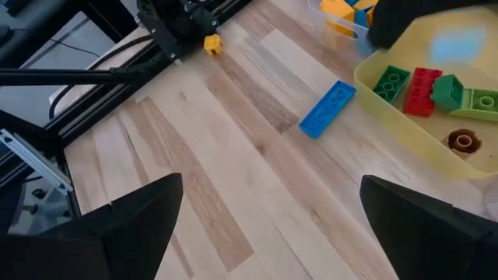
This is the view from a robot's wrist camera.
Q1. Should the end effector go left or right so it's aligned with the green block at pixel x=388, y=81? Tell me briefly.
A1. It's right for the green block at pixel x=388, y=81.

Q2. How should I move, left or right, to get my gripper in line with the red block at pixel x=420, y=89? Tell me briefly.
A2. Should be right.

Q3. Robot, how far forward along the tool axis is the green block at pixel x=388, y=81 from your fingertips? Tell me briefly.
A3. Approximately 26.7 centimetres.

